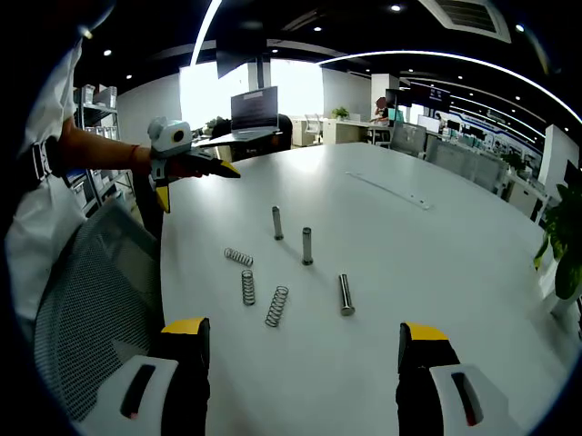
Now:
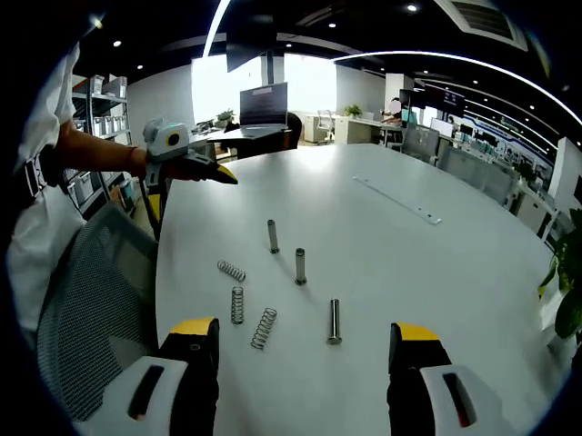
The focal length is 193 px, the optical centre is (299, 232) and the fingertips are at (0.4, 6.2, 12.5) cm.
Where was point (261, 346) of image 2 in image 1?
[275, 323]
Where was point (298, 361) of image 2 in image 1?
[313, 334]
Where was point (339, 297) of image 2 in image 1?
[346, 273]
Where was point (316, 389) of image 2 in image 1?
[334, 360]
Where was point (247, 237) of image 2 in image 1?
[252, 226]
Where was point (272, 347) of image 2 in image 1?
[286, 323]
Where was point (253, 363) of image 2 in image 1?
[267, 340]
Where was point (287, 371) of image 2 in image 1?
[304, 345]
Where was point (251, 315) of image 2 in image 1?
[261, 297]
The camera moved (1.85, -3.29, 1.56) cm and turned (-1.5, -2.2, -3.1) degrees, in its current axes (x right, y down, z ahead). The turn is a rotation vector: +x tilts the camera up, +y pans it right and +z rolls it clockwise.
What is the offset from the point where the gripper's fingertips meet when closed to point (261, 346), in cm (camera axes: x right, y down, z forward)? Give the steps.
Same point in image 1: (275, 323)
Lens distortion: too large to triangulate
Estimated depth ≈ 19.2 cm
Right of the camera ≈ -4.4 cm
Down from the camera ≈ 13.1 cm
Offset = (right, down, depth) - fingertips = (-4.4, 13.1, 19.2) - (0.4, 6.2, 12.5) = (-4.8, 6.9, 6.7) cm
Would the fingertips close on that exact spot? no
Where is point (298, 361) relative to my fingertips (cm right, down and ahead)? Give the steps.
Same point in image 1: (313, 334)
Lens distortion: too large to triangulate
Estimated depth ≈ 17.8 cm
Right of the camera ≈ -0.1 cm
Down from the camera ≈ 14.2 cm
Offset = (right, down, depth) - fingertips = (-0.1, 14.2, 17.8) - (0.4, 6.2, 12.5) = (-0.5, 8.0, 5.3) cm
Would the fingertips close on that exact spot? no
